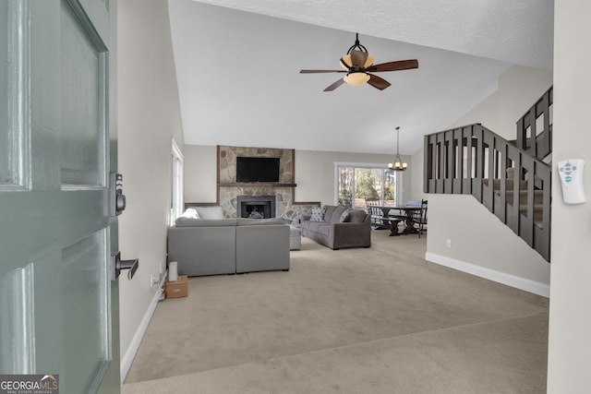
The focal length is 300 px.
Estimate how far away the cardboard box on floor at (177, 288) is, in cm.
334.5
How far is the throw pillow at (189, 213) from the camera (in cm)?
559.2
